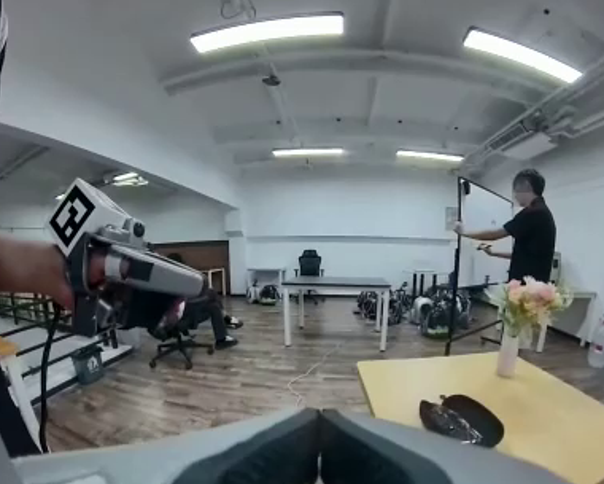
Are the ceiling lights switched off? No, they're on.
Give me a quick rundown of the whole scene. It's a bright indoor workspace with white walls, a wood-look floor and a few tables. Someone in a dark top stands at a whiteboard on the right, and another person is sitting on a chair to the left, partly hidden by a hand-held device with a square black-and-white marker. A yellowish table in front holds a vase of flowers and a black dish-like item with something dark and shiny beside it.
Range to the person @ <523, 260>? [m] 1.20 metres
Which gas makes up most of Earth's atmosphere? Nitrogen
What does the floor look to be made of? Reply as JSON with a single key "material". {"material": "wood or wood-look planks"}
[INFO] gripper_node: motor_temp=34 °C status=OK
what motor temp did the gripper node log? 34 °C
